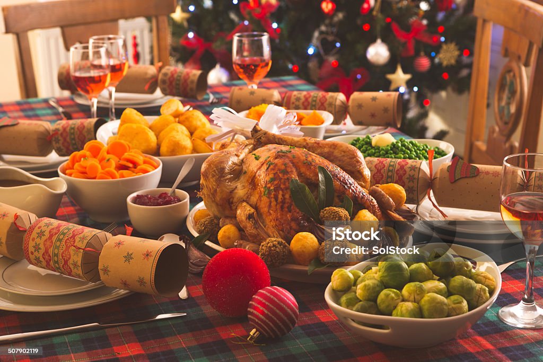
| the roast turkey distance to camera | 159 centimeters |
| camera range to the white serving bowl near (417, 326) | 130 centimeters |
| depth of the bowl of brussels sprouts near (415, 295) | 132 centimeters |
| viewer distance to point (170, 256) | 150 centimeters |
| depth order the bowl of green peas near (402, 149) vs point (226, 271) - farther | the bowl of green peas near (402, 149) |
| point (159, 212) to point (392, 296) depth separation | 40 centimeters |
